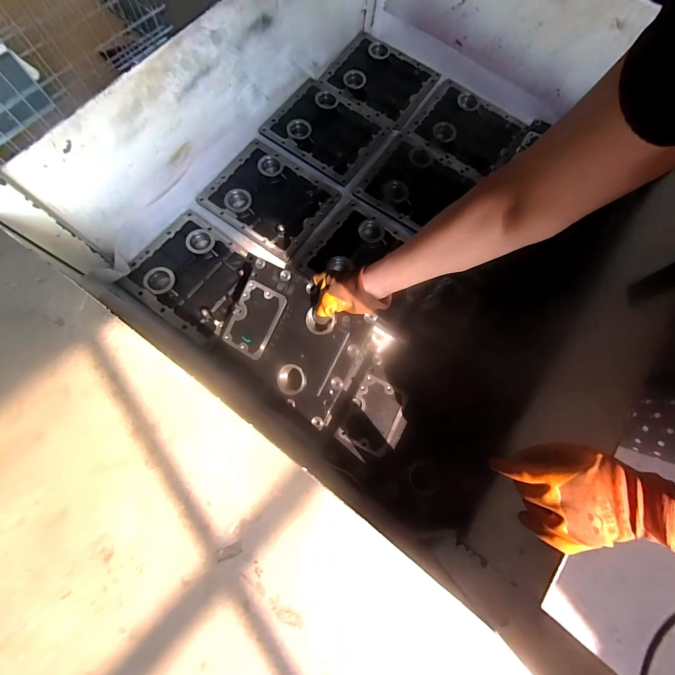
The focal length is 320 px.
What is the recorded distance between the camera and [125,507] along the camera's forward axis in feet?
3.116

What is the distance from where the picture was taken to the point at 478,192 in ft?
1.126

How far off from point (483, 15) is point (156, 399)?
4.362 feet

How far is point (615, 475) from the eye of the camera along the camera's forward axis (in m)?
0.325

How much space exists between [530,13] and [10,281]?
1684 mm

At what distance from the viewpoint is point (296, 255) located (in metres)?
0.686

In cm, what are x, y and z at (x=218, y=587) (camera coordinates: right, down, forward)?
(-33.5, 70.2, 90.8)

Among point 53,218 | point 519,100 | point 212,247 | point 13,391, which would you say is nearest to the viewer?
point 53,218

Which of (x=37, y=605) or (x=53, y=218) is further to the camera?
(x=37, y=605)

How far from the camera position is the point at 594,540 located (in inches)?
12.57

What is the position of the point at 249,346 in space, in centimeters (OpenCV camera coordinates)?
(-15.9, 1.6, 58.0)

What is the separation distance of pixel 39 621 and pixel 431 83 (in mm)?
1786

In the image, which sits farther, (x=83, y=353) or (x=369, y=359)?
(x=83, y=353)

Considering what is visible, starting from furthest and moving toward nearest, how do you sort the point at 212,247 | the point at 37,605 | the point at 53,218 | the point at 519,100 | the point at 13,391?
1. the point at 13,391
2. the point at 37,605
3. the point at 519,100
4. the point at 212,247
5. the point at 53,218

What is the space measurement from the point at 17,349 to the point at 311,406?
113.7 centimetres

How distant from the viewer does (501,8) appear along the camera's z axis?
712 mm

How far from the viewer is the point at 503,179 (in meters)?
0.318

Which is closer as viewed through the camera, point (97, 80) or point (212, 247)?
point (212, 247)

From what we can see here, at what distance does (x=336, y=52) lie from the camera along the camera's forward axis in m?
0.838

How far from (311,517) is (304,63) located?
124.1 centimetres

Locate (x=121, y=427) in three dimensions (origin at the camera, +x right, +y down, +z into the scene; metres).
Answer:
(-0.673, 0.282, 1.007)

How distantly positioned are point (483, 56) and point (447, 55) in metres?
0.090

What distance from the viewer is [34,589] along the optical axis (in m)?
0.900
